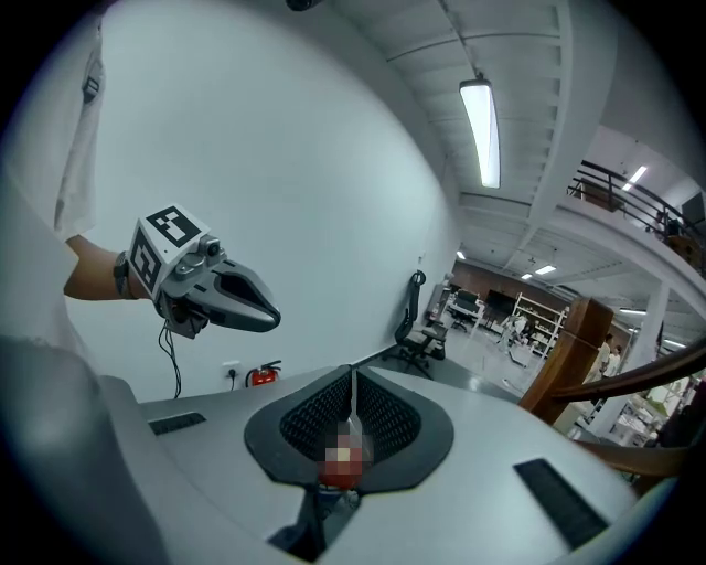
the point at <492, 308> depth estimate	488 centimeters
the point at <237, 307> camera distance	16 centimeters
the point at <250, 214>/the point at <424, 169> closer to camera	the point at <250, 214>
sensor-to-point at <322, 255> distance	91 centimeters
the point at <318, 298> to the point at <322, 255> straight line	26 centimeters
